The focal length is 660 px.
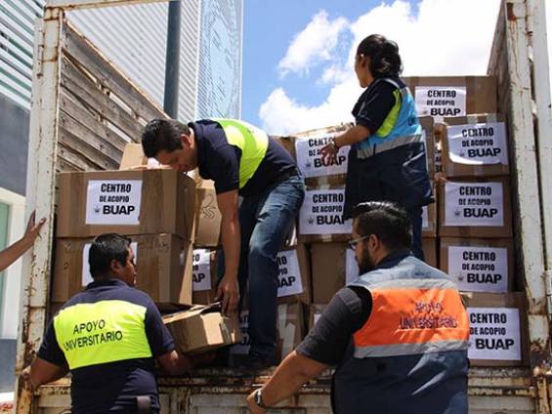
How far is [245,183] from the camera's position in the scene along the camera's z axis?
129 inches

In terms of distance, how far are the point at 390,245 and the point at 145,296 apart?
1.06 m

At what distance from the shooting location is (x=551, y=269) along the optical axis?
2.69 metres

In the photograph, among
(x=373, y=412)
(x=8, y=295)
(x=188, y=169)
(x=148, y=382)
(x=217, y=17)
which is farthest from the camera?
(x=8, y=295)

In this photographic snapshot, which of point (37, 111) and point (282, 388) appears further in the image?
point (37, 111)

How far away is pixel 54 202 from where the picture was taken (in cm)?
321

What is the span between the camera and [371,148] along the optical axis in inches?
121

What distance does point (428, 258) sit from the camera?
319 centimetres

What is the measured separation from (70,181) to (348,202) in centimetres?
139

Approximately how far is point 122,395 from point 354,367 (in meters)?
0.95

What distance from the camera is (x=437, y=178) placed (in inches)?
130

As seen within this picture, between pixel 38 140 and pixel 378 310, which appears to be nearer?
pixel 378 310

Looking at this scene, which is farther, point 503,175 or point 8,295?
point 8,295

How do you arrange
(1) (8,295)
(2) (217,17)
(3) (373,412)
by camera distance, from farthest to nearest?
(1) (8,295) → (2) (217,17) → (3) (373,412)

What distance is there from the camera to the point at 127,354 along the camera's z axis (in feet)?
8.22

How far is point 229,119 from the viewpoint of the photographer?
332 centimetres

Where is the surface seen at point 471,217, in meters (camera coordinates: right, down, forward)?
(0.95, 0.05, 3.19)

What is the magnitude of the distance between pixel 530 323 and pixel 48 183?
2273 mm

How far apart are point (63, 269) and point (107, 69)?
1.35m

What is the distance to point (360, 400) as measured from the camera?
78.6 inches

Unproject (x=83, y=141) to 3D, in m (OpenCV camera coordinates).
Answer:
(-1.06, -0.36, 3.62)

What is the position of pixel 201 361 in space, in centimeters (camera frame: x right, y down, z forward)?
(-34, 70, 298)

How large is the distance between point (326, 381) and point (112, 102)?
2253mm
